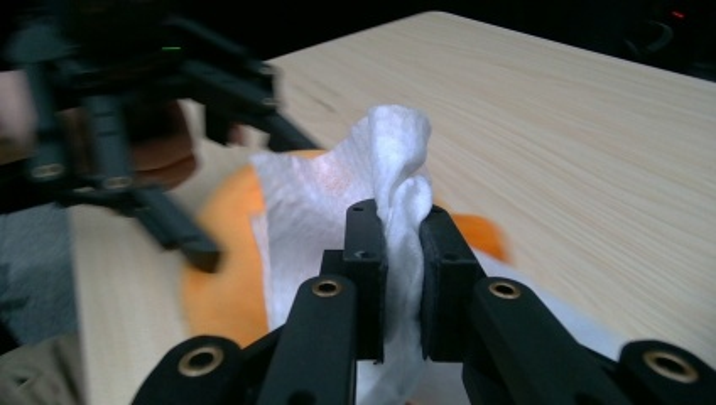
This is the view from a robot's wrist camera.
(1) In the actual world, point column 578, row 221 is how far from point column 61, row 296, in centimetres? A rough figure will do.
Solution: 133 centimetres or so.
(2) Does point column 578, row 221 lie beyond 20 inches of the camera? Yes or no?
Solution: no
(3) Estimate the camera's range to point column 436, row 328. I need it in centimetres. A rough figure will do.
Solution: About 8 centimetres from the camera.
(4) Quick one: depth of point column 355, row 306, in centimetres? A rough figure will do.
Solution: Approximately 6 centimetres.
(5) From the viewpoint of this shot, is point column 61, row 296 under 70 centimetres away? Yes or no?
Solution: no
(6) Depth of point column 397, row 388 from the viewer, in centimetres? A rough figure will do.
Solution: Point column 397, row 388 sits about 8 centimetres away.
